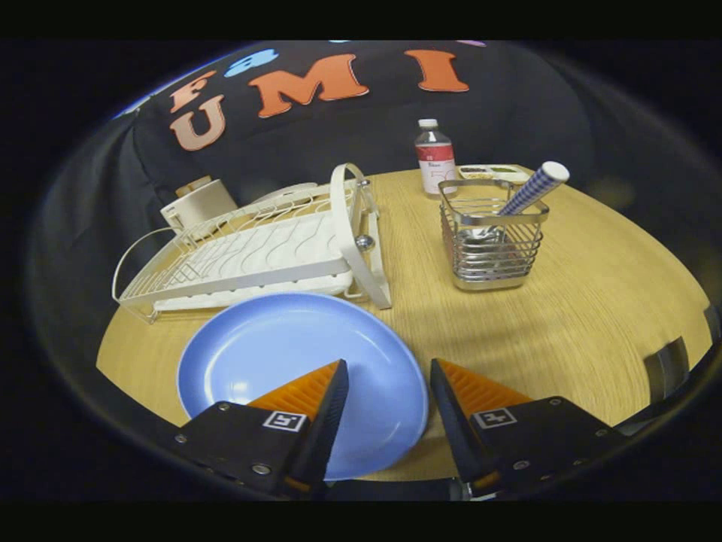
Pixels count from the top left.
So which is further, the plate at [283, 354] or the bottle at [435, 158]? Tell me briefly.
Answer: The more distant is the bottle.
In this photo, does the rack at [245, 256] lie less than 48 cm from the point the shot was taken from? (yes/no)
Answer: Yes
What's the depth to the spoon at [531, 192]? Tell me briefly.
Answer: 11.2 cm from the camera.
Distance from camera to pixel [402, 461]: does it exceed 7 cm? (yes/no)
Answer: Yes
Could you estimate how much farther pixel [532, 144] is from the camera than pixel [337, 354]? Tell me briefly.
Answer: Estimated 34.8 cm.
Is the distance from the camera to pixel [419, 312] smaller than the distance from the camera to the small flat tray at [493, 172]? (yes/no)
Answer: Yes
From the camera's point of view, is pixel [359, 245] more than 40 cm away? (yes/no)
Answer: No
